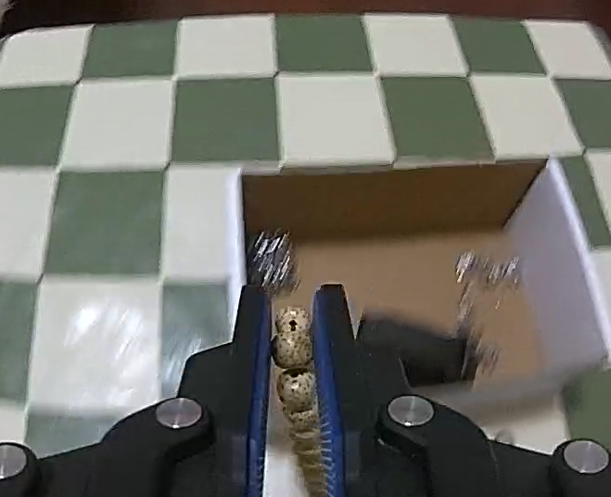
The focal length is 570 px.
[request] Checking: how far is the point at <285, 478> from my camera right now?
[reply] 27.5 centimetres
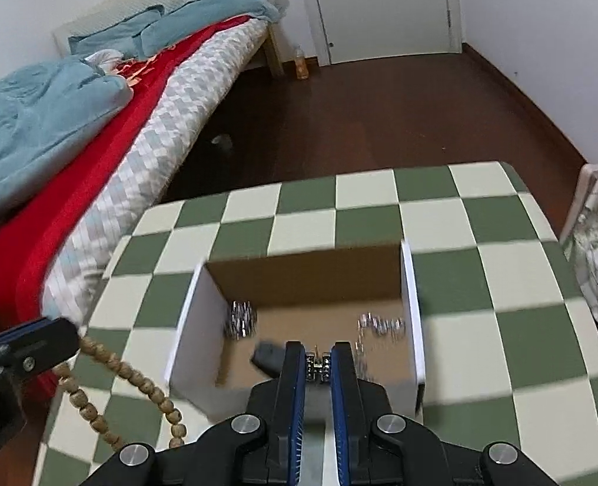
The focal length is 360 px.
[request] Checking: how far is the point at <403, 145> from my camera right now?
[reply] 126.6 centimetres
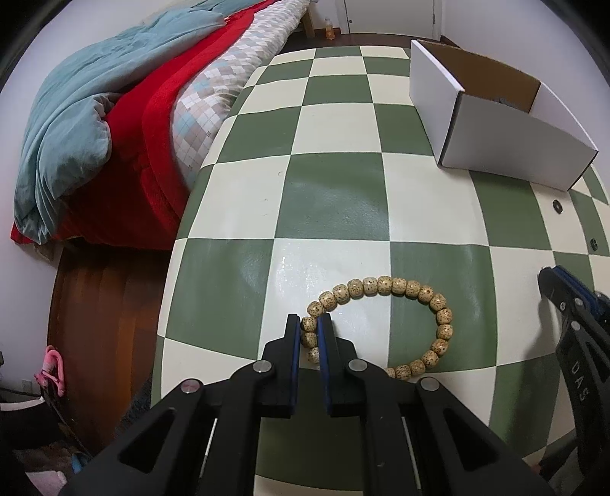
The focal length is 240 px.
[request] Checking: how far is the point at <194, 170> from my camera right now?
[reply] 28.2 centimetres
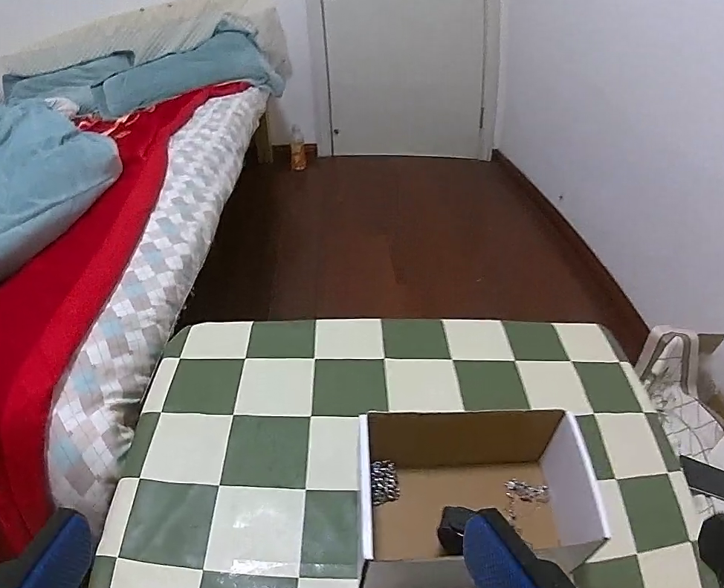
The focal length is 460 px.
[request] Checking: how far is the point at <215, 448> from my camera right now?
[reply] 37.3 centimetres
